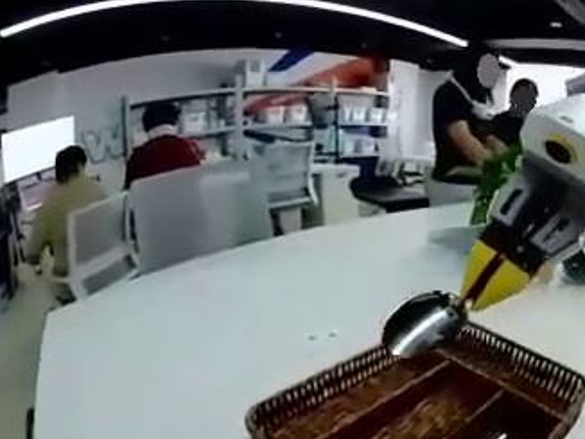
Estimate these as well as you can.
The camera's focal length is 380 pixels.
- closest between point 395,99 and point 268,237: Point 268,237.
- farther from viewpoint point 174,246 vs point 336,260: Point 174,246.
- point 146,352 depth: 0.6 m.
- camera depth of point 582,42: 3.5 m.
- point 164,158 distance from viewpoint: 2.1 m.
- distance between point 336,260 and point 582,42: 5.0 m.
